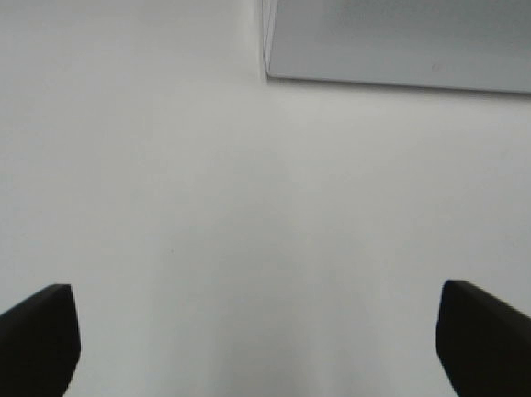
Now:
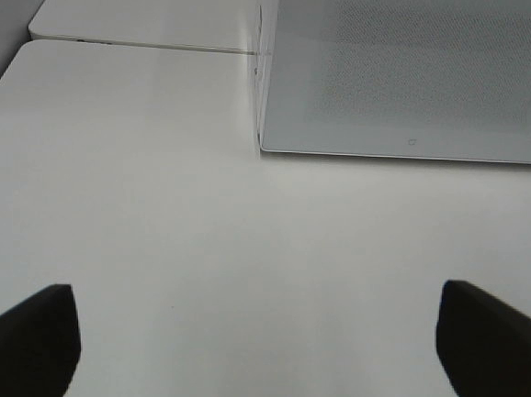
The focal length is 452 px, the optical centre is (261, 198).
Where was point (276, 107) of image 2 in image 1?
[286, 25]
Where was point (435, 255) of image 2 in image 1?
[452, 196]
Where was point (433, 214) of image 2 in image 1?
[453, 150]
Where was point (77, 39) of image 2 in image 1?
out of view
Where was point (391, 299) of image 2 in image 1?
[402, 243]
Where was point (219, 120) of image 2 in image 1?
[220, 38]
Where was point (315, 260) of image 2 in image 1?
[322, 200]
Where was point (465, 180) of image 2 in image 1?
[491, 113]
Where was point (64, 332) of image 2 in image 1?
on the gripper
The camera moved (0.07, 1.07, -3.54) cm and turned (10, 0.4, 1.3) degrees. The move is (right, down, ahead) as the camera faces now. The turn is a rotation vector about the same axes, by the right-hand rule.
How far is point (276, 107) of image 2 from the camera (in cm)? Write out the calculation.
In image 1: (286, 25)
Lens distortion: small
With the camera's turn undone = (286, 25) rotated by (-10, -0.4, -1.3) degrees = (279, 110)
Shift in x = 279 − 276 = 3 px, too small to triangulate
Depth ≈ 44.6 cm
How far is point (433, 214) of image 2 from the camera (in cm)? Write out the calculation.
In image 1: (453, 150)
Lens distortion: small
With the camera's turn undone = (453, 150) rotated by (-10, -0.4, -1.3) degrees = (448, 225)
Shift in x = 448 − 433 = 15 px
Pixels from centre = 448 − 261 = 187 px
Depth = (focal length × move right − pixels from centre × move ahead) / shift = (452 × 0.07 − 187 × (-3.54)) / 15 = (31.64 − (-661.98)) / 15 = 693.62 / 15 = 46.2 cm
